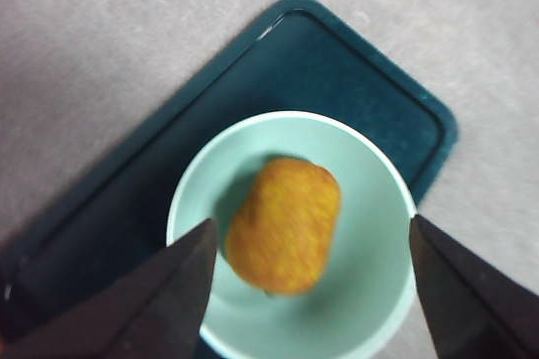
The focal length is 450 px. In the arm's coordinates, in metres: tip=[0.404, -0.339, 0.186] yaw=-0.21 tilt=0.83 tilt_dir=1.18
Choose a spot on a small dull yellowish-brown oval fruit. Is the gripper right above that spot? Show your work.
Small dull yellowish-brown oval fruit: pixel (285, 225)
Going straight down, the gripper lands at: (276, 279)
Gap right in the image: about 0.003 m
Gap up in the image: about 0.024 m
Image right, in the arm's axes = (cos(yaw), sin(yaw)) = (cos(-0.21), sin(-0.21)) = (0.978, -0.208)
Image up, in the arm's axes = (-sin(yaw), cos(yaw)) = (0.208, 0.978)
Move = gap right * image right + gap up * image up = 0.003 * (0.978, -0.208) + 0.024 * (0.208, 0.978) = (0.008, 0.023) m
Target = tip + move = (0.404, -0.339) + (0.008, 0.023) = (0.412, -0.316) m
Distance to move = sqrt(0.008^2 + 0.023^2) = 0.024 m
Lined up (within 0.02 m)? 0.024 >= 0.02, so no
